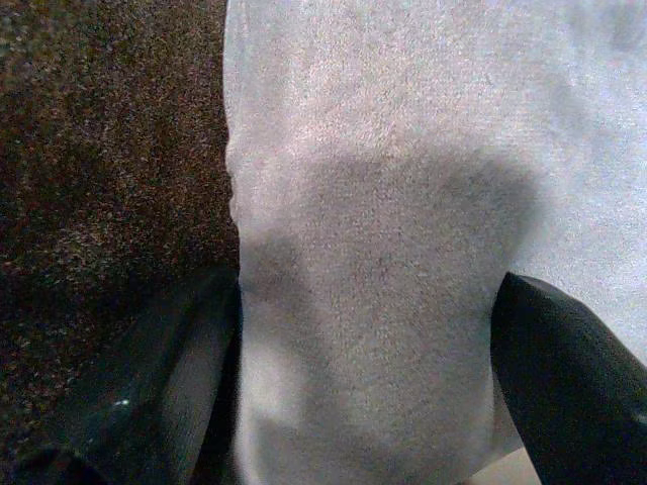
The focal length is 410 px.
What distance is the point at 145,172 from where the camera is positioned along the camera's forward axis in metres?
0.096

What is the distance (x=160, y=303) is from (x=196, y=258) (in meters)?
0.025

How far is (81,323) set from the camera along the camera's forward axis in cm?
8.5

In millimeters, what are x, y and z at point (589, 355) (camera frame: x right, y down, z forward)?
(44, 19, 69)

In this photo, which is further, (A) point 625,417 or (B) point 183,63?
(B) point 183,63

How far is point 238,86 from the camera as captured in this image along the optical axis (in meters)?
0.095

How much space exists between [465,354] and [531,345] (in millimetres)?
13

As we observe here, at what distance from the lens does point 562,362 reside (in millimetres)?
73

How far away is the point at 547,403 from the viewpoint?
0.076 metres

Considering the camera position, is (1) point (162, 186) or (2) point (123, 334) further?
(1) point (162, 186)

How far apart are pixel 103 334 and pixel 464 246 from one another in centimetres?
7.8

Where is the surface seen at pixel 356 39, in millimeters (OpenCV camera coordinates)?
(6, -42, 84)

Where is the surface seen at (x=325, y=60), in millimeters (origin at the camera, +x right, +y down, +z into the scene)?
(0, -38, 85)

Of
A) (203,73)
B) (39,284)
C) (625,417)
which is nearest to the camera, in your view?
(625,417)

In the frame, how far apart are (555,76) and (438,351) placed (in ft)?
0.214

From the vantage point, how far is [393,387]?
0.282ft

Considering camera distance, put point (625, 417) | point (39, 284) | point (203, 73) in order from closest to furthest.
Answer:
point (625, 417) → point (39, 284) → point (203, 73)

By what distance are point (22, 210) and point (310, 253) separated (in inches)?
2.22

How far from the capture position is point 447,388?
0.088 m

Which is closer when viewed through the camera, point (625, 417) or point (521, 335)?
point (625, 417)

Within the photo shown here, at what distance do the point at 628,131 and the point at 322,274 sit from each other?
0.097 meters

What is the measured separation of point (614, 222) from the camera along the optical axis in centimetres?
11.6

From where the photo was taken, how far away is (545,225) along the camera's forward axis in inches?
3.96
